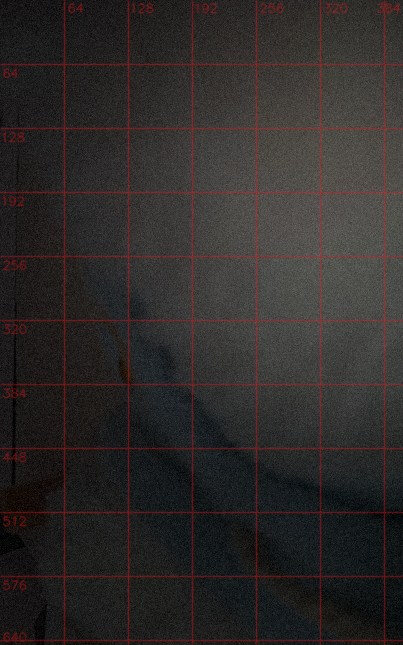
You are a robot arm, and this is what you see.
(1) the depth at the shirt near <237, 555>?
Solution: The depth is 7.5 cm.
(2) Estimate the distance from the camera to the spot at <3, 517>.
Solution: 45.2 cm from the camera.
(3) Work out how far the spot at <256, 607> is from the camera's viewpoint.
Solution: It's roughly 7.1 cm from the lens.
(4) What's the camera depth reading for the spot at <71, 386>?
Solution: 49.7 cm or so.
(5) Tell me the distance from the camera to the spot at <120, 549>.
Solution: It's 9.6 cm away.
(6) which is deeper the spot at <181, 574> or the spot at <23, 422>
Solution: Farther: the spot at <23, 422>
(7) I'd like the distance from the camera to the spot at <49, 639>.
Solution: Its depth is about 18.8 cm.
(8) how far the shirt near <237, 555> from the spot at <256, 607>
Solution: Somewhere around 1.0 cm.
